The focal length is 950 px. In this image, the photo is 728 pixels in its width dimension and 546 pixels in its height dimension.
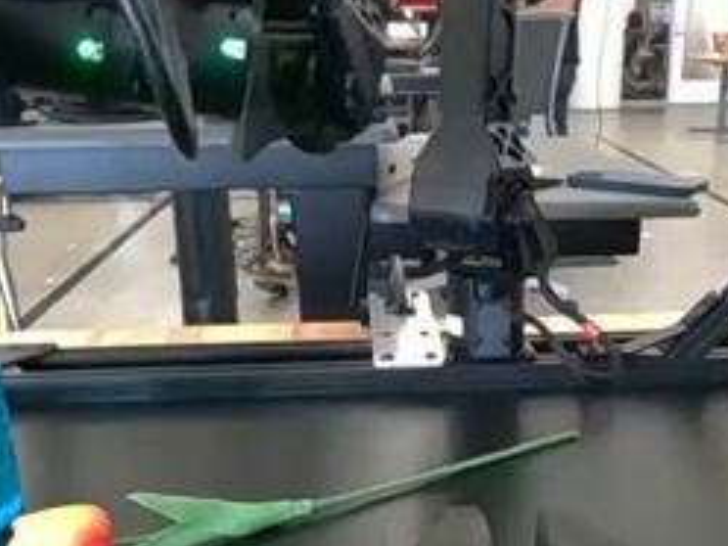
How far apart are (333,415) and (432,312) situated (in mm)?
162

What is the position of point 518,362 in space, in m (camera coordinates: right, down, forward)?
(0.109, 0.063, 0.662)

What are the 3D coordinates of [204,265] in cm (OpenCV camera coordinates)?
(-37.6, -1.2, 230.7)

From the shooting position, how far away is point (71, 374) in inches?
26.44

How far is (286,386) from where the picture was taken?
0.66 metres

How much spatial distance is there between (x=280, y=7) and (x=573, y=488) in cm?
28.8

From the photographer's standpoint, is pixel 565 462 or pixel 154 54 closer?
pixel 154 54

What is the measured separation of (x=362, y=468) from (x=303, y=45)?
232mm

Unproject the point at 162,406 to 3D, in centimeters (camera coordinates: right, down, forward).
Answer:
(-13.4, 9.0, 64.2)

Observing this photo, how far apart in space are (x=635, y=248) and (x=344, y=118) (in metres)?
0.64

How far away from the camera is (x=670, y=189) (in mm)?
1033

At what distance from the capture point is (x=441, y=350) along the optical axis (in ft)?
2.24

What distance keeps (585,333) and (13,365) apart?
41.2 cm

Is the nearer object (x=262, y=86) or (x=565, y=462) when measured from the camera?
(x=262, y=86)

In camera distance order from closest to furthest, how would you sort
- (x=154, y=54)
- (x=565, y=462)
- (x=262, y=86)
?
(x=154, y=54) < (x=262, y=86) < (x=565, y=462)

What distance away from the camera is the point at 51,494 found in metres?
0.52

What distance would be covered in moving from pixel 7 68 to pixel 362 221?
65.3cm

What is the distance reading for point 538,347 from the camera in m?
0.70

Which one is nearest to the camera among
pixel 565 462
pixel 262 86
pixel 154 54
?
pixel 154 54

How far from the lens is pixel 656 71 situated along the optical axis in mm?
4636

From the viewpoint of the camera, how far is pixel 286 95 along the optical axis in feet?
1.52

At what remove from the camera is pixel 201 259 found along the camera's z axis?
7.555 ft
